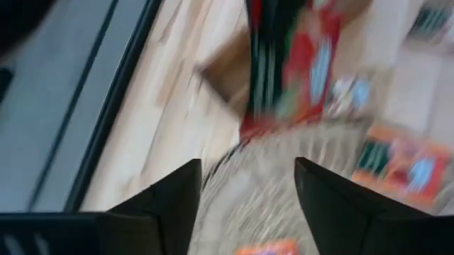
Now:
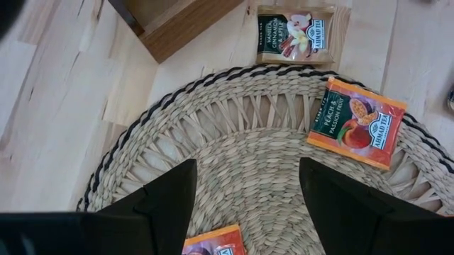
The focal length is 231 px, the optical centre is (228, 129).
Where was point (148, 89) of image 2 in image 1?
[231, 136]
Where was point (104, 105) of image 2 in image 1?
[203, 147]
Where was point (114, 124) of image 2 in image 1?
[209, 160]
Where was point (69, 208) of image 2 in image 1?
hidden
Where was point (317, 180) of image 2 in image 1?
on the gripper
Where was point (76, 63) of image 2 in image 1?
[186, 119]
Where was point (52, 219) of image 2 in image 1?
on the gripper
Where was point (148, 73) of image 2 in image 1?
[231, 125]
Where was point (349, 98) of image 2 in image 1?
[391, 142]
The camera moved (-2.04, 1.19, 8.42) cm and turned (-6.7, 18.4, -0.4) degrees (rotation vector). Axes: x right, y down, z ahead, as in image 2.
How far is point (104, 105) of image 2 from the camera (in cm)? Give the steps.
Same point in image 1: (203, 147)
Lens distortion: small
With the camera's turn undone = (203, 147) rotated by (6.7, -18.4, 0.4) degrees = (122, 120)
Parallax in x = 122 − 104 = 18 px
Pixels from centre = 122 − 228 = -106 px
Depth = (focal length × move right − pixels from centre × move ahead) / parallax = (231 × (-2.04) − (-106) × 8.42) / 18 = (-471.24 − (-892.52)) / 18 = 421.28 / 18 = 23.4 cm
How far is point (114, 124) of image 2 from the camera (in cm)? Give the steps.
Same point in image 1: (209, 160)
Lens distortion: small
With the camera's turn undone = (209, 160) rotated by (6.7, -18.4, 0.4) degrees = (130, 134)
Parallax in x = 130 − 114 = 16 px
Pixels from centre = 130 − 228 = -98 px
Depth = (focal length × move right − pixels from centre × move ahead) / parallax = (231 × (-2.04) − (-98) × 8.42) / 16 = (-471.24 − (-825.16)) / 16 = 353.92 / 16 = 22.1 cm
